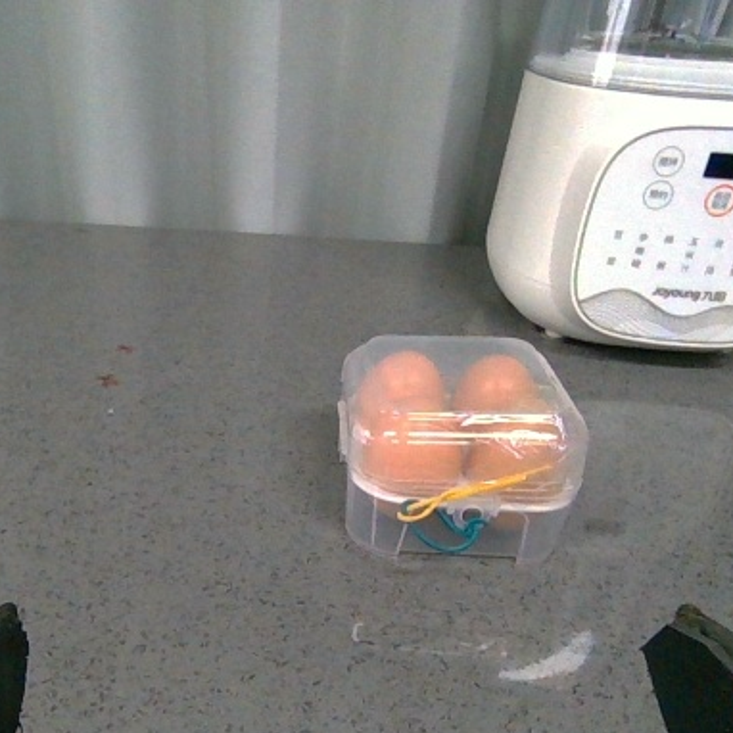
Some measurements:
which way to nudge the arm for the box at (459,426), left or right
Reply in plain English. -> That's right.
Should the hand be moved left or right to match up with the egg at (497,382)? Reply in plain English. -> Right!
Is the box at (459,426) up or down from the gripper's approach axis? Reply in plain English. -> It's down.
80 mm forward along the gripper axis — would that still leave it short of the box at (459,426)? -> Yes
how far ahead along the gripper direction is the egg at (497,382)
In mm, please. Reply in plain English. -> 240 mm or so.
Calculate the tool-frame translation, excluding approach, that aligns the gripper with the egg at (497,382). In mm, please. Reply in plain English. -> Go 94 mm to the right and 68 mm down.
